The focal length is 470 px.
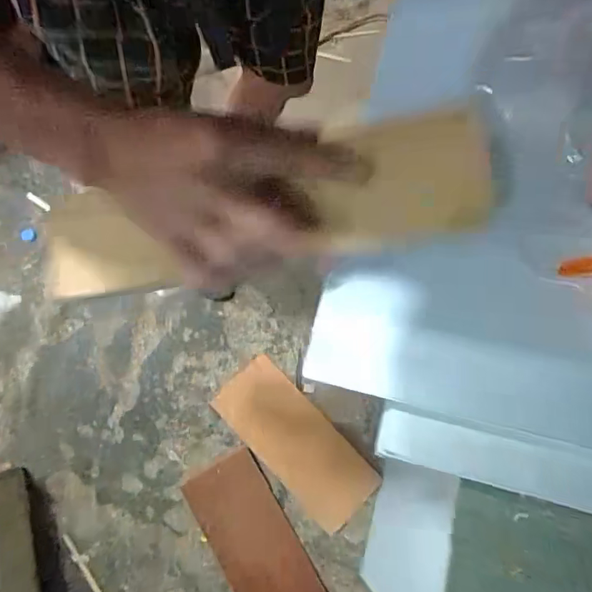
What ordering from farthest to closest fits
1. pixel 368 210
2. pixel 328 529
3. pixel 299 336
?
pixel 299 336, pixel 328 529, pixel 368 210

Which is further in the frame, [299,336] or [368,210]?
[299,336]

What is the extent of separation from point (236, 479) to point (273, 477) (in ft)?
0.270

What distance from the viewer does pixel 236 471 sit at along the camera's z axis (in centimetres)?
107.5

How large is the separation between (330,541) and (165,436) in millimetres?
441

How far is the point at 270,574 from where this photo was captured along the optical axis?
40.08 inches

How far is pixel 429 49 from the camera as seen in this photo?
34.9cm

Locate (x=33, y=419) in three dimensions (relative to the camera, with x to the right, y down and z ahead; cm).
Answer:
(-61.8, 29.0, 111.2)

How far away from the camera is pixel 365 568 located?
1.039 m

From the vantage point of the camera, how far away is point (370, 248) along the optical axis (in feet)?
0.962

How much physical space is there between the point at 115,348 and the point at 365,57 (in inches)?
44.12

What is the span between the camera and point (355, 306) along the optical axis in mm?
298

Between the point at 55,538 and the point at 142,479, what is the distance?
0.219m

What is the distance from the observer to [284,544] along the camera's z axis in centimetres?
102.9

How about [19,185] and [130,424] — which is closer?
[130,424]

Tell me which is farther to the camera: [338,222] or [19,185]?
[19,185]

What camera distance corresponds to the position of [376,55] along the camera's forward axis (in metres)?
1.458

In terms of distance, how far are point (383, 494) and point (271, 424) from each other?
0.293 metres

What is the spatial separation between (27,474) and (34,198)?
0.683 meters

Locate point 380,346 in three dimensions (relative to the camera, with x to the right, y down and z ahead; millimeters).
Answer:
(53, 32, 296)

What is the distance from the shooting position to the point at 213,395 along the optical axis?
3.688 feet

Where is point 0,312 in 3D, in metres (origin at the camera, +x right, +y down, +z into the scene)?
(-0.731, 0.041, 1.168)

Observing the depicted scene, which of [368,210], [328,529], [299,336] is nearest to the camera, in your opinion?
[368,210]
